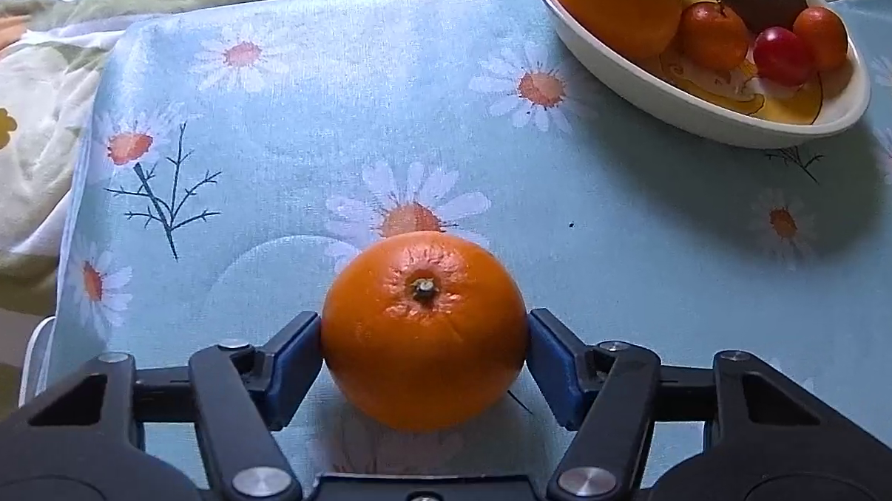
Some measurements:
For the orange at 423,334, the width is 5.1 cm.
In this photo, of the orange at 423,334 and the light-blue daisy cloth, the one closer to the camera is the orange.
